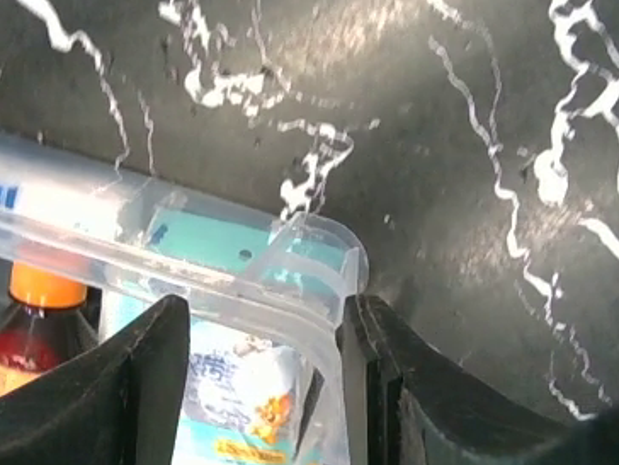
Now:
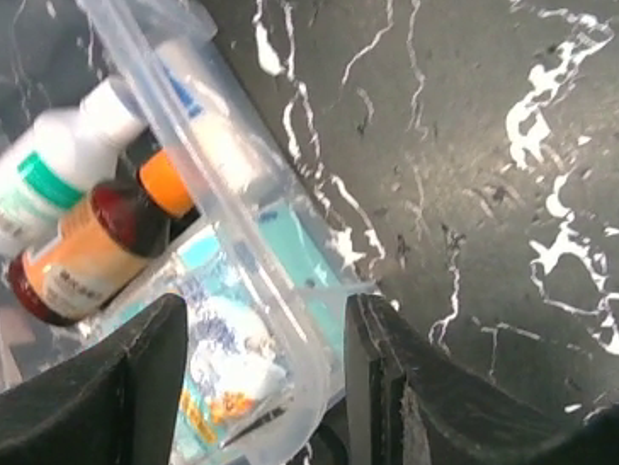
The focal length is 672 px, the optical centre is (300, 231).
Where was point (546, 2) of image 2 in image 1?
[283, 114]
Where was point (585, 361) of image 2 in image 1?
hidden
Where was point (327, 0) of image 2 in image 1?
[53, 128]
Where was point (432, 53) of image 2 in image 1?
[178, 177]
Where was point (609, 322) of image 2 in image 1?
hidden
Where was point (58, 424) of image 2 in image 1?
on the gripper
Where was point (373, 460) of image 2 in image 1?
on the gripper
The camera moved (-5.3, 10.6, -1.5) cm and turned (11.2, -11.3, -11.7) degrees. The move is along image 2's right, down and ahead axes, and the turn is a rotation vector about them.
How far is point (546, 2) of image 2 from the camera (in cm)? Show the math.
Match in image 1: (283, 114)
Lens distortion: small
Corrected for the turn = (283, 114) rotated by (-11.2, 11.3, 11.7) degrees = (426, 258)
Parallax in y = 258 - 2 = 256 px
Pixels from centre = 258 - 231 = 27 px
Depth = (focal length × move down - pixels from centre × move ahead) / parallax = (672 × 10.6 - 27 × (-1.5)) / 256 = (7123.2 - (-40.5)) / 256 = 7163.7 / 256 = 28.0 cm
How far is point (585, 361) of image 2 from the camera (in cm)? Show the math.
Match in image 1: hidden, so can't triangulate
Estimated depth ≈ 27.0 cm
